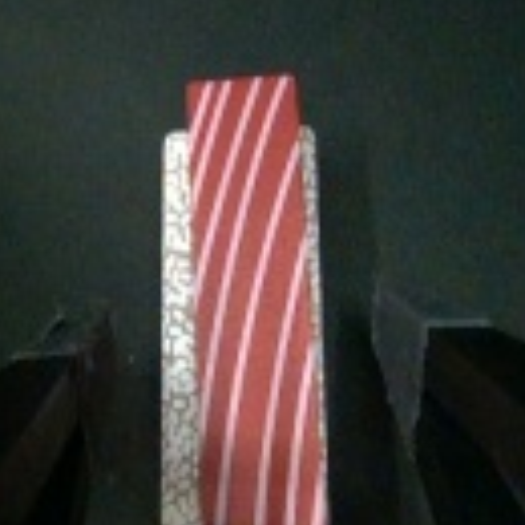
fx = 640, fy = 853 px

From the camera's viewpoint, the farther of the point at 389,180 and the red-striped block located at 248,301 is the point at 389,180.
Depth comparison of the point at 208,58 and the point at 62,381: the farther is the point at 208,58.
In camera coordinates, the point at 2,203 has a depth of 16.2 cm.
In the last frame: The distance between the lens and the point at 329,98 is 16.3 cm.
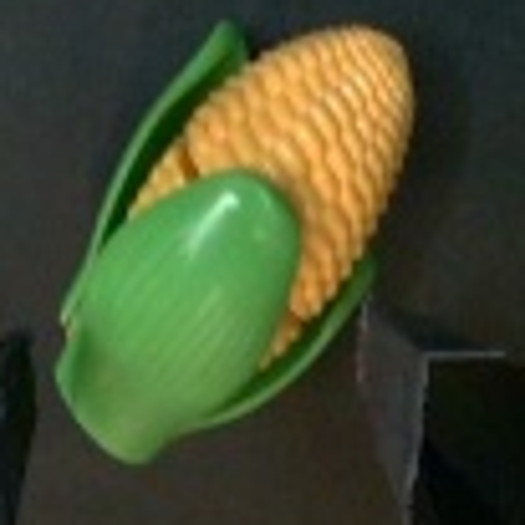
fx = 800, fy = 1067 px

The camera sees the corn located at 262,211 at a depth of 13.3 cm.
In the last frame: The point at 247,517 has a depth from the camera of 19.7 cm.
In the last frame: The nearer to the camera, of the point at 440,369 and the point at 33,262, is the point at 440,369.
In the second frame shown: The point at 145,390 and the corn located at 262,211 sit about 3.1 cm from each other.
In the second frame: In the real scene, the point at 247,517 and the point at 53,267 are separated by 6.6 cm, point to point.
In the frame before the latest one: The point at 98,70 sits 16.7 cm from the camera.
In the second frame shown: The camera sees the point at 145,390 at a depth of 13.8 cm.
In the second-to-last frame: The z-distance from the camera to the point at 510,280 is 15.4 cm.
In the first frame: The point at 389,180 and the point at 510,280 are 3.3 cm apart.
